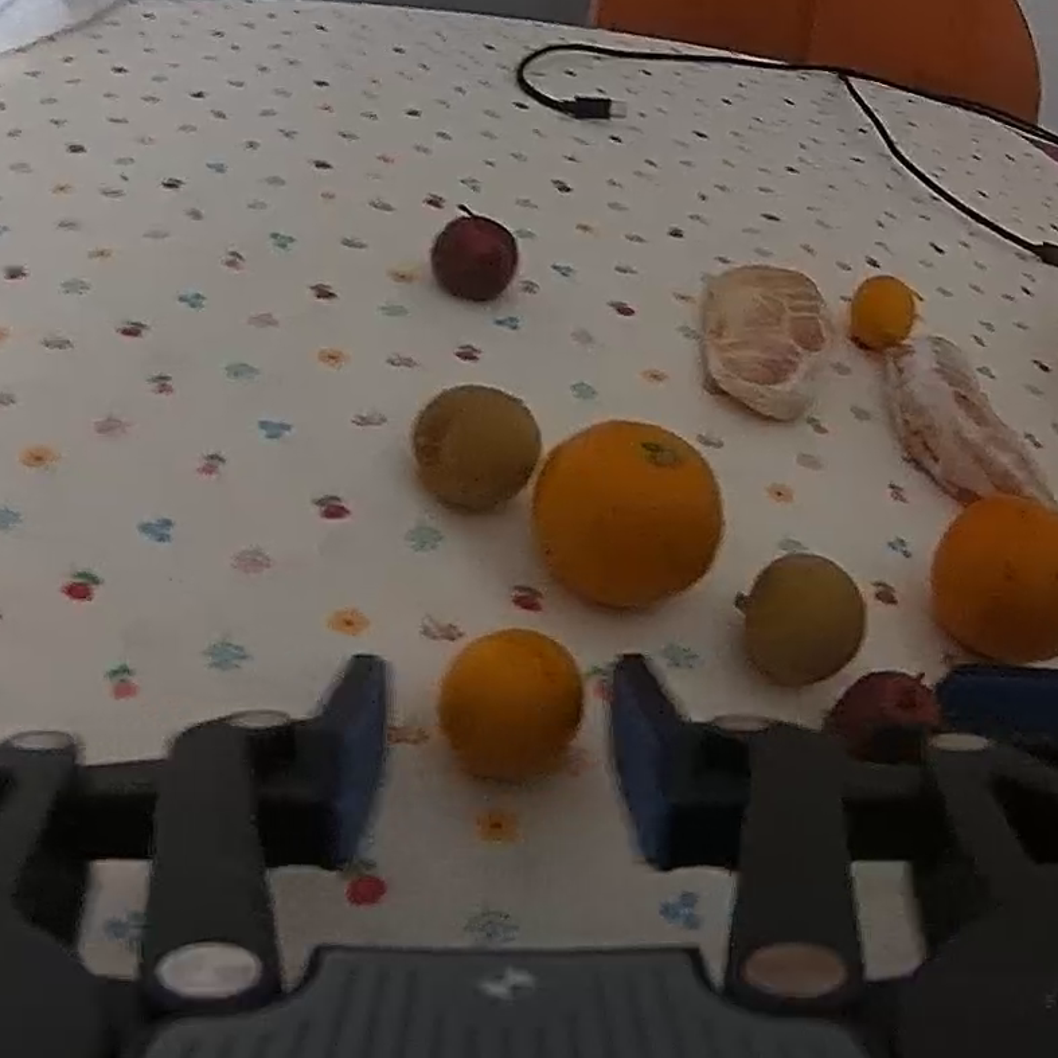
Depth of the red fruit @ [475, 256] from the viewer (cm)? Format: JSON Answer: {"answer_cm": 28}
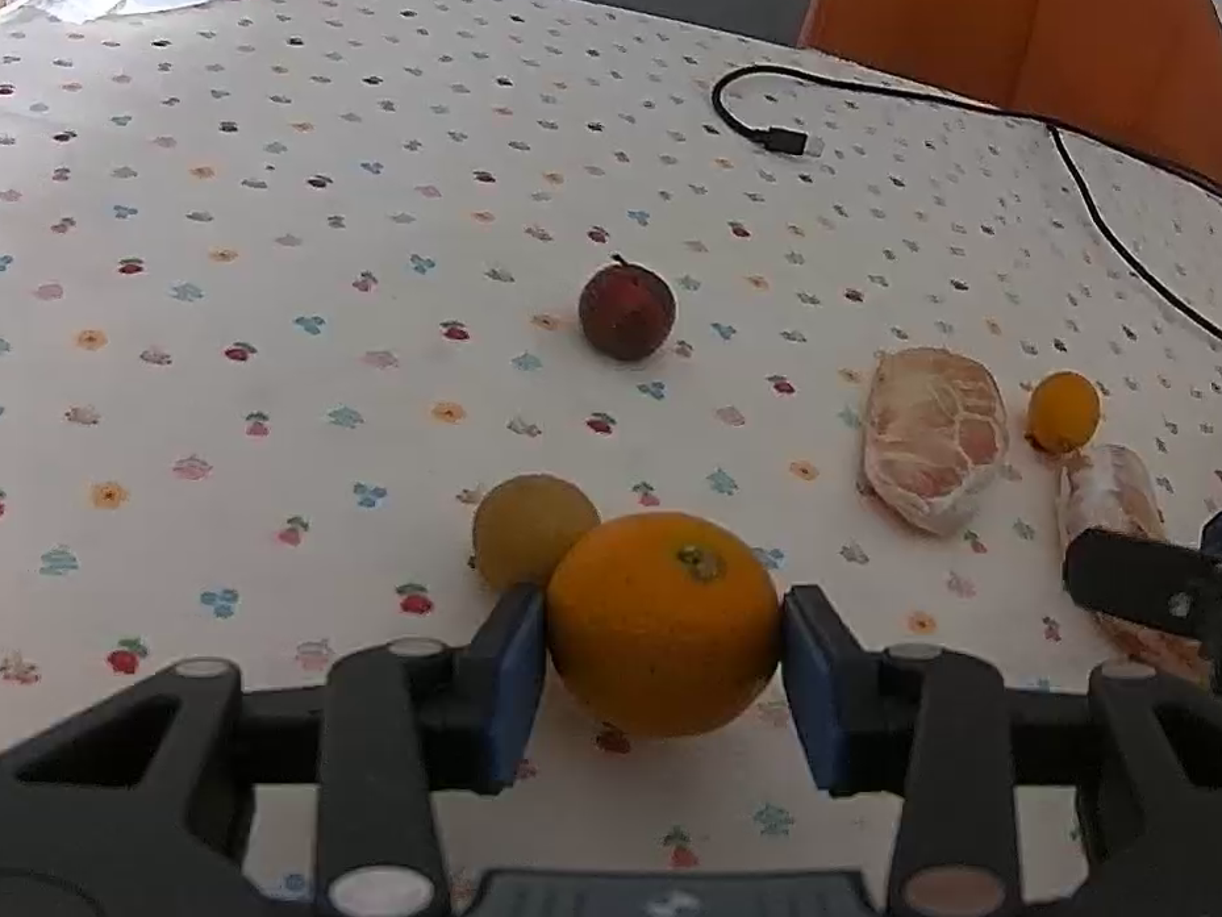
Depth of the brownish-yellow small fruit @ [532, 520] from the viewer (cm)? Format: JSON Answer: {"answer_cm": 18}
